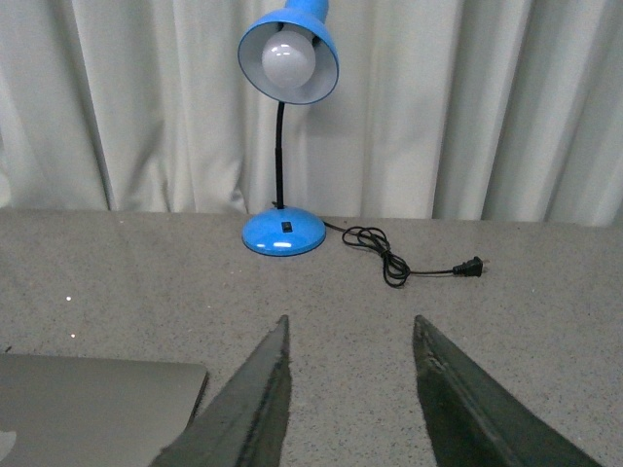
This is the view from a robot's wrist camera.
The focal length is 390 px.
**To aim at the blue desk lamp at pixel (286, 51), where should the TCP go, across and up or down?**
Correction is 3.5 centimeters left and 3.8 centimeters up.

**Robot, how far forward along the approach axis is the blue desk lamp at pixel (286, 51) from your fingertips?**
36.8 centimeters more.

